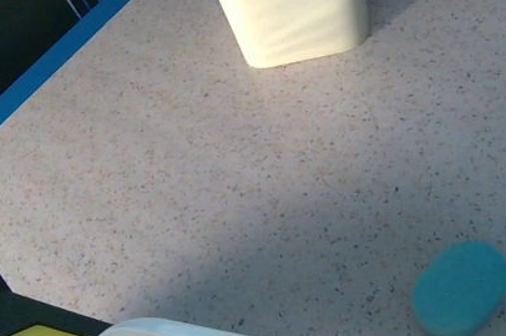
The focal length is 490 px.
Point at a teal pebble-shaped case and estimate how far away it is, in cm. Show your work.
Location: (461, 289)
Edges: (424, 329), (497, 250)
Size in the image = sqrt((497 - 424)^2 + (329 - 250)^2) = 108 px
True size: about 6.2 cm
Depth = focal length * true size / size in the image = 490 * 6.2 / 108 = 28.1 cm
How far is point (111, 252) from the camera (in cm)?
39.3
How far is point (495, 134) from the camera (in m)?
0.344
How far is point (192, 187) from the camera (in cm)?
40.4
